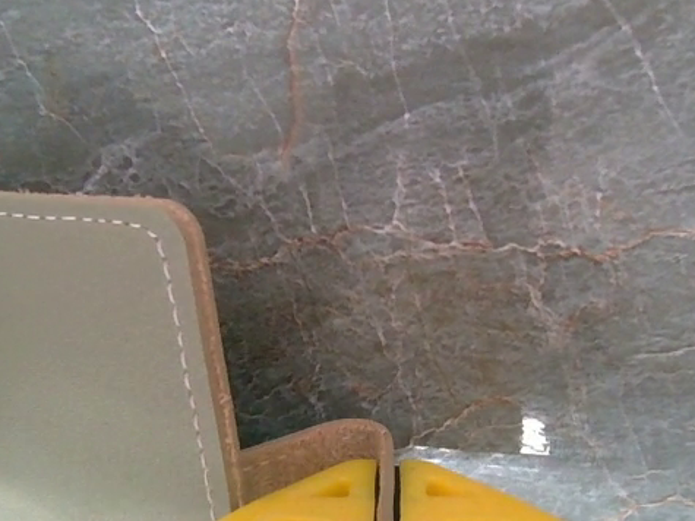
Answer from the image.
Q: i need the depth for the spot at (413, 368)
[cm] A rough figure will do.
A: 10 cm
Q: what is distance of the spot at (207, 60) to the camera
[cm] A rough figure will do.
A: 9 cm
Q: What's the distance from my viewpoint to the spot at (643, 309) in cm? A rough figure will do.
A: 9 cm
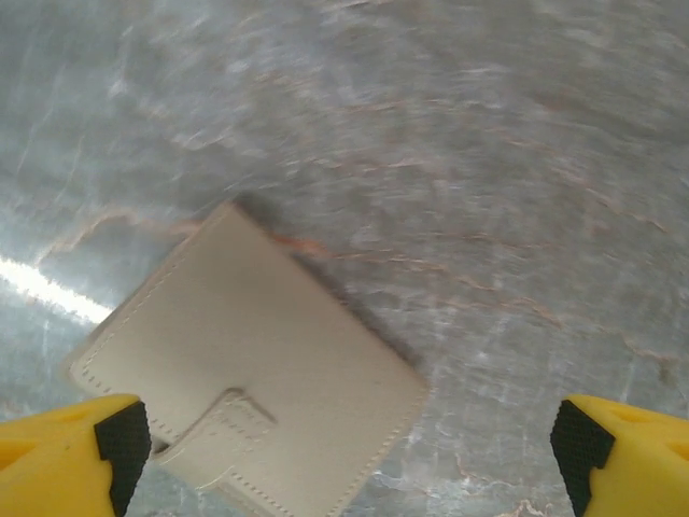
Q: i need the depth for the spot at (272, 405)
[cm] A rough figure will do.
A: 14 cm
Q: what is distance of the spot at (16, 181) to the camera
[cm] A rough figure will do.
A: 14 cm
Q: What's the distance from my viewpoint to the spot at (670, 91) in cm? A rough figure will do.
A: 18 cm
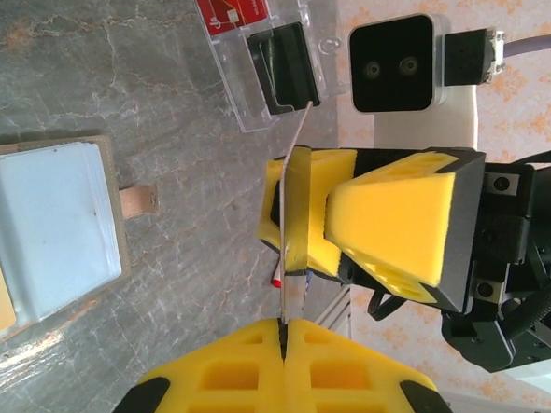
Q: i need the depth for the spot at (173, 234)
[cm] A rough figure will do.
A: 32 cm
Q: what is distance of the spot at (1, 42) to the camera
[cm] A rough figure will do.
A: 20 cm
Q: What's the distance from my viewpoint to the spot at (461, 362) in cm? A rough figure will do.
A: 70 cm
